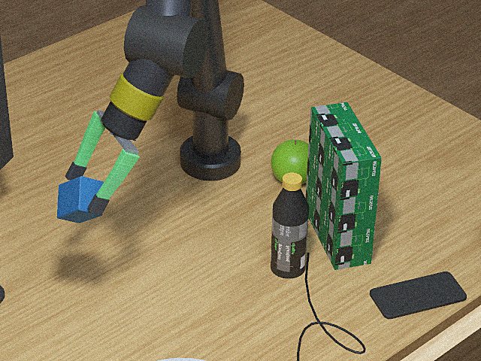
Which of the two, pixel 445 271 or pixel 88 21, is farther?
pixel 88 21

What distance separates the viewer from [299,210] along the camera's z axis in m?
2.027

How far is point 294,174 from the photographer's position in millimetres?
2024

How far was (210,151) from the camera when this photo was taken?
7.520ft

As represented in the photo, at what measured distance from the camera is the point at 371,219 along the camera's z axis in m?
2.075

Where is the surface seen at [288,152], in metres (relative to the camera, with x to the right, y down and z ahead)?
(0.084, -0.049, 2.257)

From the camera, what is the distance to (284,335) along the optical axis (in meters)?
1.997

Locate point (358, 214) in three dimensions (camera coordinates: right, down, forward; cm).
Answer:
(18.5, 5.4, 206.2)

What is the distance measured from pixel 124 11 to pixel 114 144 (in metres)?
2.331

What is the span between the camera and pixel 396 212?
224.4cm

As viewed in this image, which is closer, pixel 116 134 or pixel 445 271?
pixel 116 134

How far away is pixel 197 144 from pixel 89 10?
2.467 metres

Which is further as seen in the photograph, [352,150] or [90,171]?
[90,171]

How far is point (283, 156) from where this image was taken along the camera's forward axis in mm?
2257

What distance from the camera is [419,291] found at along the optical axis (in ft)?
6.791

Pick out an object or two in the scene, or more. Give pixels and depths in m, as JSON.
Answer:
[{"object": "block", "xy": [77, 199], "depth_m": 1.857}, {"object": "phone", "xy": [417, 295], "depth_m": 2.063}]

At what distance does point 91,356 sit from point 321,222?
0.451m

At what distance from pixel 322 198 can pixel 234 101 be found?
9.83 inches
